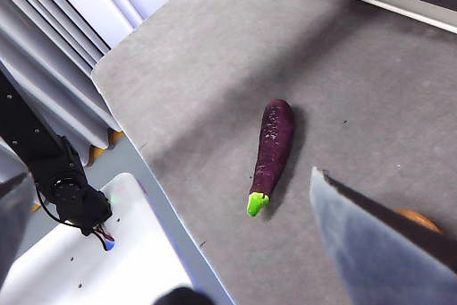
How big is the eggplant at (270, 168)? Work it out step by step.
Physical size ≈ 14.7 cm
Opposite edges: (264, 205), (282, 100)
Apparent size = √((282 - 264)² + (205 - 100)²) = 107 px
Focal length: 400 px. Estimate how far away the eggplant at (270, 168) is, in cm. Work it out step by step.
Depth = focal length · physical size / apparent size = 400 · 14.7 / 107 = 55.0 cm
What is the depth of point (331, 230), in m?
0.119
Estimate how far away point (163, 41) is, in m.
0.847
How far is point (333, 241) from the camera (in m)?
0.119
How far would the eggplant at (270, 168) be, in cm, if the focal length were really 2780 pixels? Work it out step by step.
Depth = focal length · physical size / apparent size = 2780 · 14.7 / 107 = 381.9 cm
